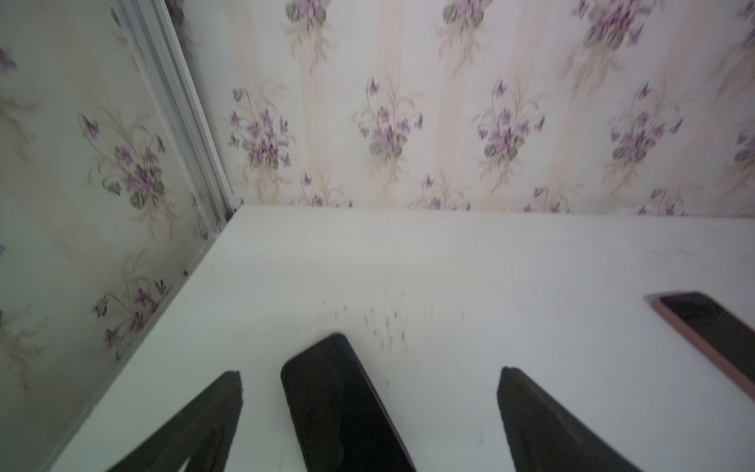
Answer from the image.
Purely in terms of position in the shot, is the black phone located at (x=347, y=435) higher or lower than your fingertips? Lower
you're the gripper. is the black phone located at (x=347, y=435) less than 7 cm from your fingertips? No
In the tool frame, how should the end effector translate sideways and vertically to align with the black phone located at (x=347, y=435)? 2.2 cm left; 15.9 cm down
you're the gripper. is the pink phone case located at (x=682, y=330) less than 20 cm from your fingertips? No
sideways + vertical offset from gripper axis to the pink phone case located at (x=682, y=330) 35.6 cm right; 14.2 cm down
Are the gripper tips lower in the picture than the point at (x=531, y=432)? No
